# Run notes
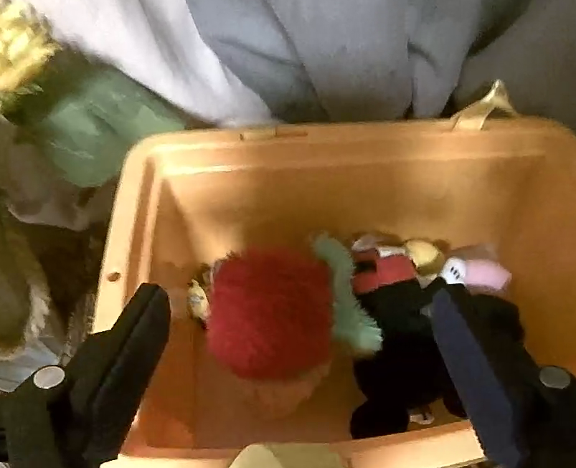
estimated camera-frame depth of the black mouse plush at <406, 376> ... 252 mm.
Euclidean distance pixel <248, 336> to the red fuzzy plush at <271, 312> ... 16 mm.
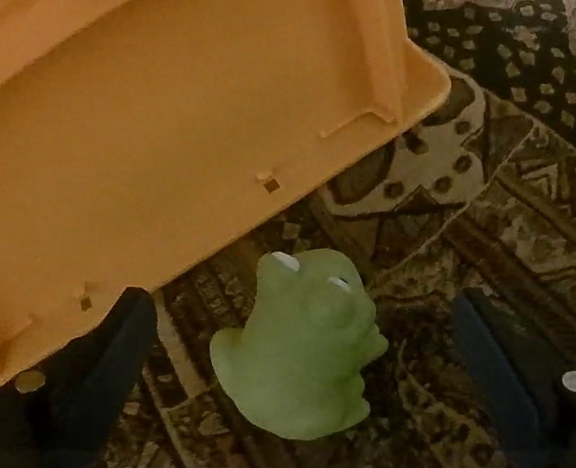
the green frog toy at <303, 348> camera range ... 123 mm.
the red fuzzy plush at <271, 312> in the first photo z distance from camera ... 218 mm.
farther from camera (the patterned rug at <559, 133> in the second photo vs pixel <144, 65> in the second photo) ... The patterned rug at <559, 133> in the second photo.
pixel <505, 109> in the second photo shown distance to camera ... 186 mm.
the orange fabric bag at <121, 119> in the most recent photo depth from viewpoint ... 129 mm.
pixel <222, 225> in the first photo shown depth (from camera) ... 302 mm.
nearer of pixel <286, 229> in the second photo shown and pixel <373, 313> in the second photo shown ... Pixel <373, 313> in the second photo shown.
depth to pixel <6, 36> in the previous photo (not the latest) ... 168 mm.
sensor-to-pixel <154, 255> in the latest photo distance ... 175 mm.
